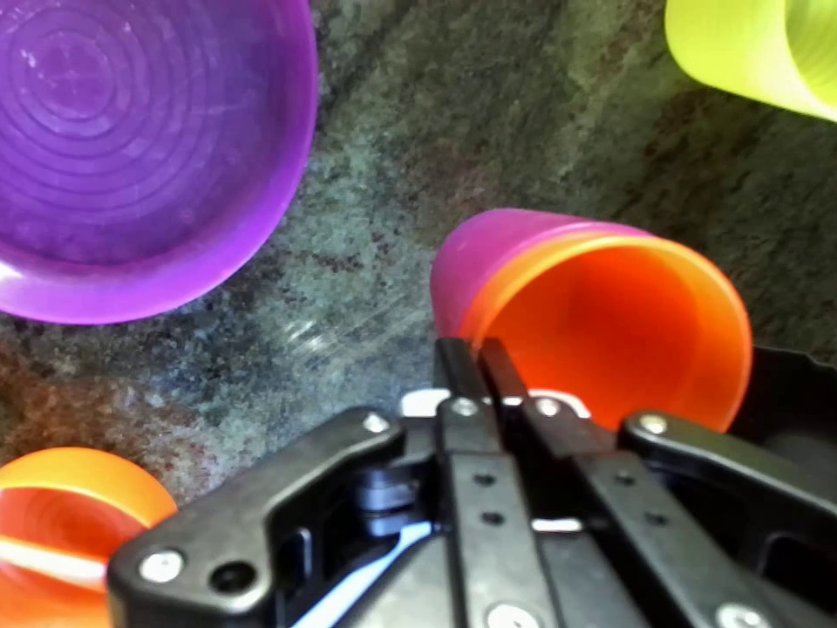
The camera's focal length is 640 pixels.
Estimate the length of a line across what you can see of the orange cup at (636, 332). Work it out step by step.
Actual span ~ 7.3 cm
Edges: (507, 263), (744, 390)
Span in the image = sqrt((744 - 507)**2 + (390 - 263)**2) = 269 px
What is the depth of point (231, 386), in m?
0.294
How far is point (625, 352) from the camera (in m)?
0.213
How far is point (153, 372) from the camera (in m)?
0.289
